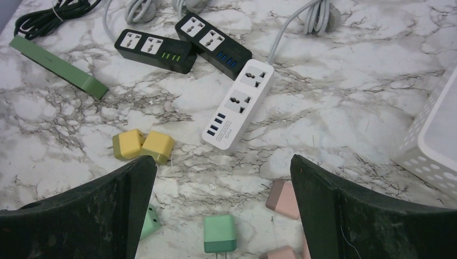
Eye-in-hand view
<question>which closer to fingertip, the teal plug seen at (219, 230) or the yellow plug seen at (159, 142)
Reply in plain English.</question>
<answer>For the teal plug seen at (219, 230) versus the yellow plug seen at (159, 142), the item nearer the tool tip is the teal plug.</answer>
<question>gripper to the black power strip seen at (216, 47): go left or go right? Reply in plain English.</question>
<answer>Horizontally, the black power strip seen at (216, 47) is offset from the gripper to the left.</answer>
<question>How far ahead of the fingertips, along the gripper's axis, is the black power strip seen at (216, 47)? (Unit: m) Reply in plain English.</question>
<answer>Along where the gripper points, the separation between its tips and the black power strip seen at (216, 47) is 0.289 m.</answer>
